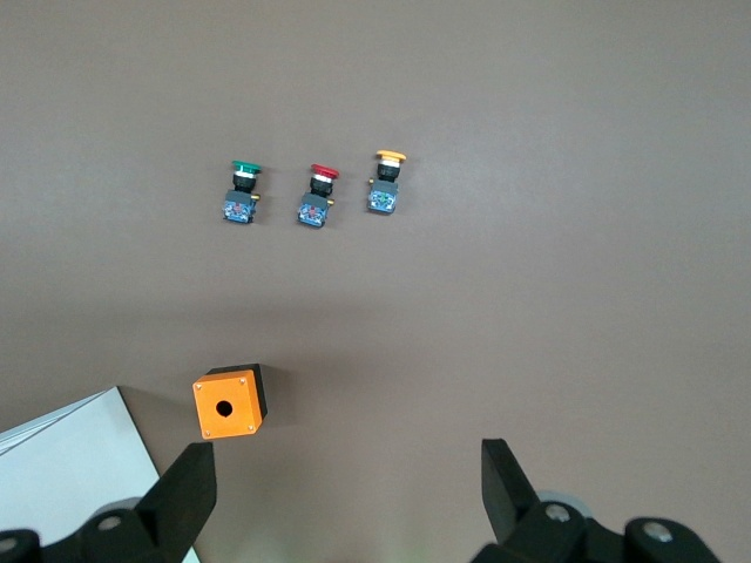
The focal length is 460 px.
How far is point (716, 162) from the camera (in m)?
0.602
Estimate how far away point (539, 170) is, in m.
0.606
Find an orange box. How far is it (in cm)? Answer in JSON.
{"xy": [230, 401], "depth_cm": 58.8}
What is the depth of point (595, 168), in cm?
60.5
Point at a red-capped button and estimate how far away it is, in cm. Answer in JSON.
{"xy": [322, 170], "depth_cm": 58.5}
